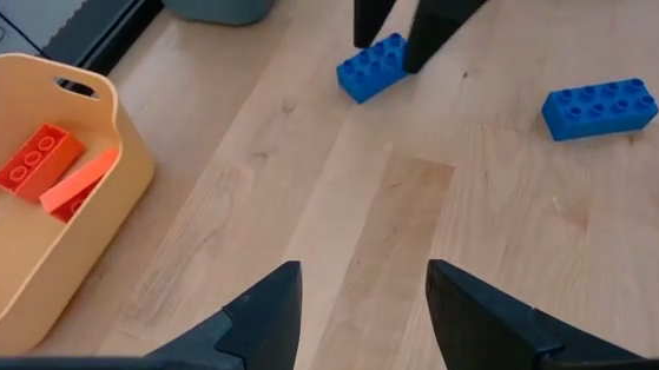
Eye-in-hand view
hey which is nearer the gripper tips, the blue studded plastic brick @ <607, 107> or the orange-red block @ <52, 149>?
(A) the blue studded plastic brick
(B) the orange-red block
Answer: (A) the blue studded plastic brick
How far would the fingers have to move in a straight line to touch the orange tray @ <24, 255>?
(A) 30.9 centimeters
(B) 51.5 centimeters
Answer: (A) 30.9 centimeters
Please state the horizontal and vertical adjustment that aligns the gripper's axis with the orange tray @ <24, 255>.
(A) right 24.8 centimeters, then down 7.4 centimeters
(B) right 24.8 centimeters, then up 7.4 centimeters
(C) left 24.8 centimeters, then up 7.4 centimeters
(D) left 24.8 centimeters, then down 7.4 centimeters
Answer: (D) left 24.8 centimeters, then down 7.4 centimeters
